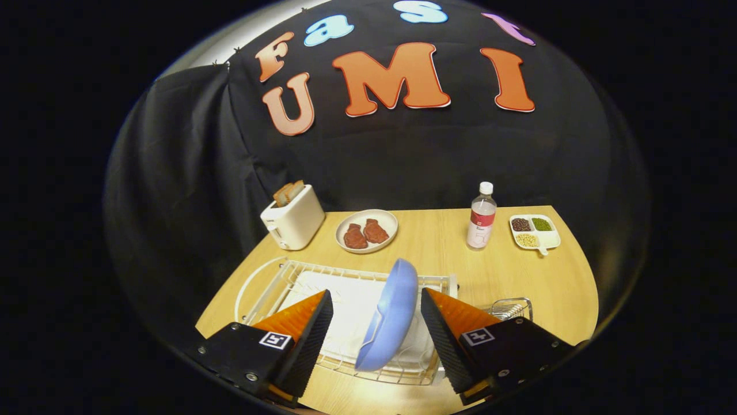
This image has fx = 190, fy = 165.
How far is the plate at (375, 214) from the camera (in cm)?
56.7
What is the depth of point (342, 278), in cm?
42.0
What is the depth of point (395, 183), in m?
0.688
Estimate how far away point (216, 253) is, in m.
0.702
